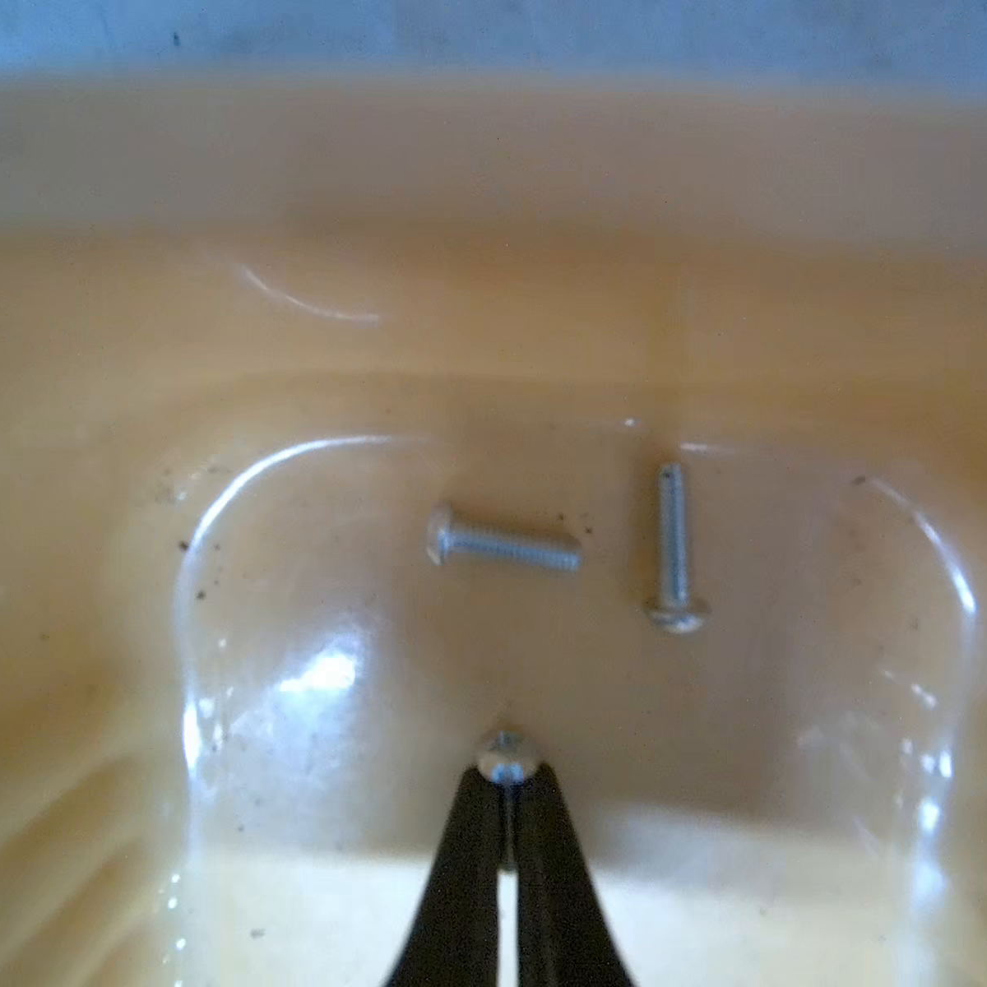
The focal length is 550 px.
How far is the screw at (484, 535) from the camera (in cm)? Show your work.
Actual size ≈ 2.3 cm
Edge pixels: (426, 533), (573, 540)
Apparent size = √((573 − 426)² + (540 − 533)²) = 147 px
Depth = focal length × actual size / apparent size = 550 × 2.3 / 147 = 8.6 cm
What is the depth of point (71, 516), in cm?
8.9
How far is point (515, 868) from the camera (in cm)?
7.6
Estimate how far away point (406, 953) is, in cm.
6.2
